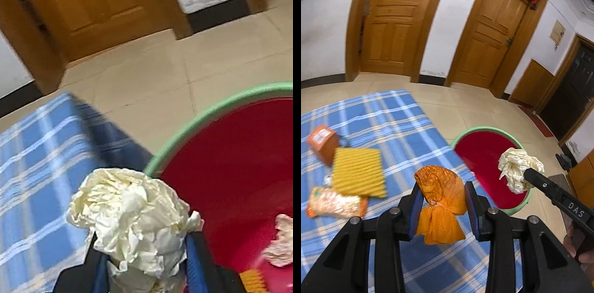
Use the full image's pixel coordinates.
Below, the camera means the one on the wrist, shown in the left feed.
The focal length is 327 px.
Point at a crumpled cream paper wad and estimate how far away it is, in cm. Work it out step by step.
Location: (133, 225)
Opposite edges: (99, 252), (192, 210)
Span in the image = √((192 − 99)² + (252 − 210)²) = 102 px
Physical span ≈ 3.6 cm
Depth = focal length × physical span ÷ span in the image = 327 × 3.6 ÷ 102 = 11.5 cm
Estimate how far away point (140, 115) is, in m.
1.375
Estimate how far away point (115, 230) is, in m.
0.111
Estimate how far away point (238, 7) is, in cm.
158.6
